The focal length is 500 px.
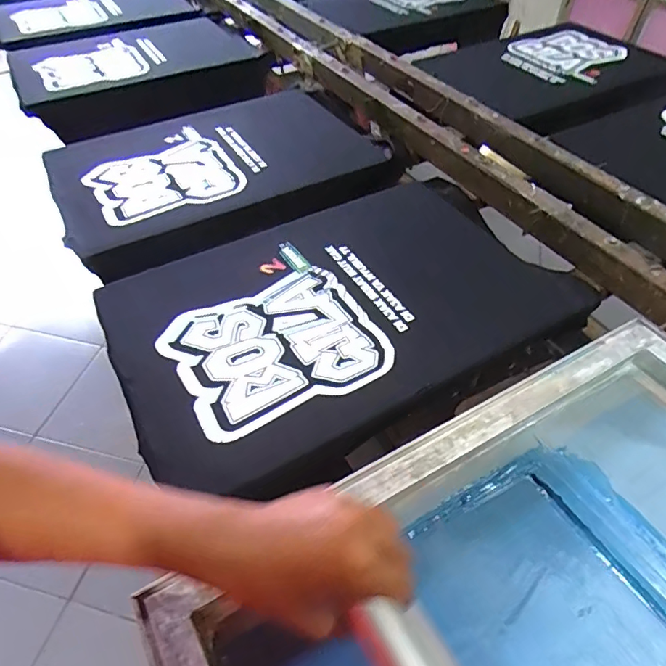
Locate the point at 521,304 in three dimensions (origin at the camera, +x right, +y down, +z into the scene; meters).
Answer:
(0.282, -0.043, 0.745)

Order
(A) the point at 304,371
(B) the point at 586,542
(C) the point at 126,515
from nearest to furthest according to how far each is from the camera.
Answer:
(C) the point at 126,515
(B) the point at 586,542
(A) the point at 304,371

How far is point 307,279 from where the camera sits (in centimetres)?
74.3

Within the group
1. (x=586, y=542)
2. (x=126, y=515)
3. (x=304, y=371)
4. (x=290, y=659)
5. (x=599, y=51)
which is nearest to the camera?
(x=126, y=515)

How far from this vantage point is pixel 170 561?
1.030 feet

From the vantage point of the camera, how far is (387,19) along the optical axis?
60.15 inches

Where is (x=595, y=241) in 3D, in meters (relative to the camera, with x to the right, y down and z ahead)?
(0.395, -0.137, 0.748)

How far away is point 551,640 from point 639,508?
0.556 ft

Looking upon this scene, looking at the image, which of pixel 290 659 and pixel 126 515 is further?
pixel 290 659

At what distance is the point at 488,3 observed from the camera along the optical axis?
1747mm

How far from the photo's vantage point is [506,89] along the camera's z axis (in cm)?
124.9

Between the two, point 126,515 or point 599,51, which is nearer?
point 126,515

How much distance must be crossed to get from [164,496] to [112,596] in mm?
1241

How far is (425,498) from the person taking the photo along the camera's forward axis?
52.1cm

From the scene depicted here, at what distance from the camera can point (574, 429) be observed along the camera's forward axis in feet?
1.886

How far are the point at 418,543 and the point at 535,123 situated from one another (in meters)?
1.087

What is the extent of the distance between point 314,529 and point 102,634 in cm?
133.2

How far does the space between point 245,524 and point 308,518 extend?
0.041 metres

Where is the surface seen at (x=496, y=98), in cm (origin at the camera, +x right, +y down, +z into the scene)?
(40.9, -58.7, 124.3)

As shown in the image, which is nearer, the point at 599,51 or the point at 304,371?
the point at 304,371

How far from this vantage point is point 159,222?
34.49 inches

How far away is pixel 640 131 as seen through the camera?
1034 millimetres

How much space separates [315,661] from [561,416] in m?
0.375
